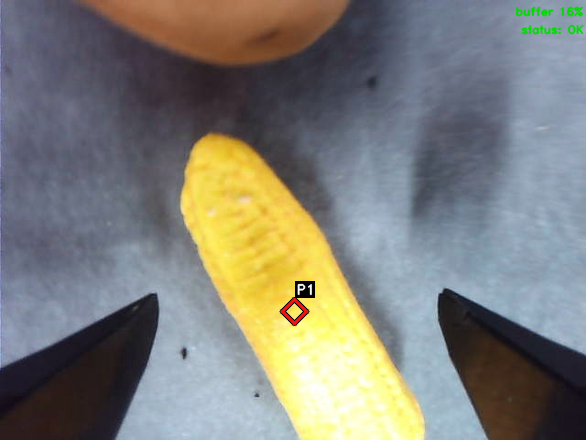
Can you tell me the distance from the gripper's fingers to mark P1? 0.9 cm.
